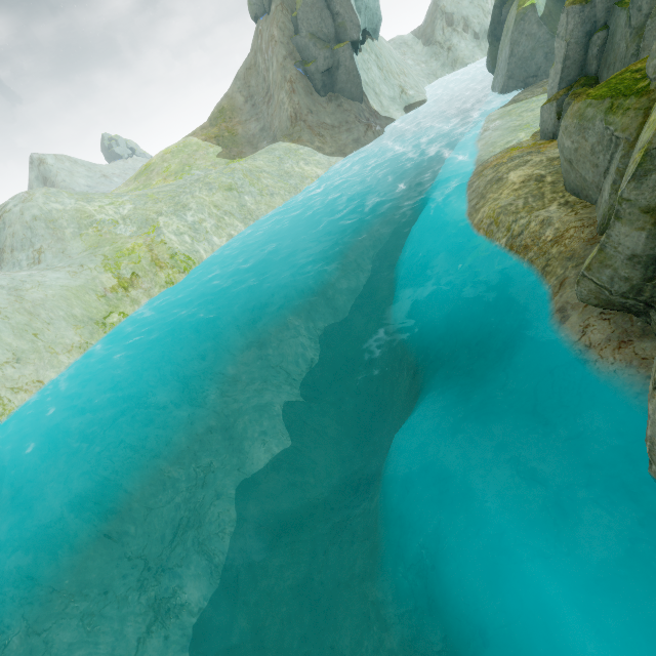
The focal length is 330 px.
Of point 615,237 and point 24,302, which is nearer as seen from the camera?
point 615,237

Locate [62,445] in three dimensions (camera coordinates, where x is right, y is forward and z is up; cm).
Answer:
(-1232, 1519, -543)

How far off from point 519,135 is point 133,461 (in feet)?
83.9

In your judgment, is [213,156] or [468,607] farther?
[213,156]

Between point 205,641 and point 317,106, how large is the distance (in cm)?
4145

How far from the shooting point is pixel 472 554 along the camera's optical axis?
22.4 feet

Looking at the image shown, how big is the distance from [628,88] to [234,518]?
60.8 feet

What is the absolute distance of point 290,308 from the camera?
21.8m

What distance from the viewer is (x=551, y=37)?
23.8 meters

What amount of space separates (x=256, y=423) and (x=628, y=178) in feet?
52.1

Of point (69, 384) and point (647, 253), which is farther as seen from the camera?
point (69, 384)

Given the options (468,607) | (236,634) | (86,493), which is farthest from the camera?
(86,493)

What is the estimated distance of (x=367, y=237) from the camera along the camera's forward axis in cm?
2745

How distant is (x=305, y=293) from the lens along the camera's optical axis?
2234cm

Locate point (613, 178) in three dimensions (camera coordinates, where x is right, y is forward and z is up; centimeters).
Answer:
(674, 774, 352)

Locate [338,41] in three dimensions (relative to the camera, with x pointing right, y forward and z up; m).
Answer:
(1.06, 32.34, 28.25)

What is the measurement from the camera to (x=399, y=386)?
53.0 ft

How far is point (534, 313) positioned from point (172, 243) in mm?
22012

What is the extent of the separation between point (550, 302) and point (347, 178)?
2528 centimetres

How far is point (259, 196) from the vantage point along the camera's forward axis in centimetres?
2691

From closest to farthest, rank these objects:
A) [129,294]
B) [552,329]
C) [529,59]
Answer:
[552,329] → [129,294] → [529,59]

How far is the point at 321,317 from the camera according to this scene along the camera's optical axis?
22.6 meters

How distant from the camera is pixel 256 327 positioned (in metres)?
21.3
